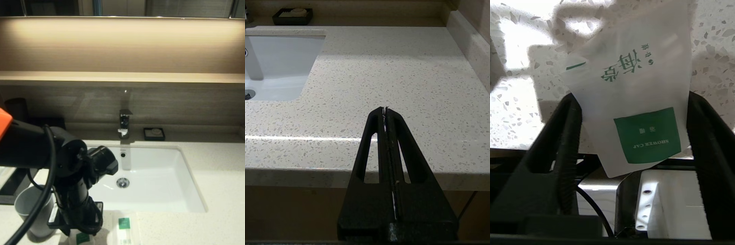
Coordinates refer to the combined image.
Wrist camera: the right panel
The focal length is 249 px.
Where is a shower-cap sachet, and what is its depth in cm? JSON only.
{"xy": [636, 101], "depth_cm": 12.2}
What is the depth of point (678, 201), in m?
0.285
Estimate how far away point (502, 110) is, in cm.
14.8
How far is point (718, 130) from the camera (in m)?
0.106
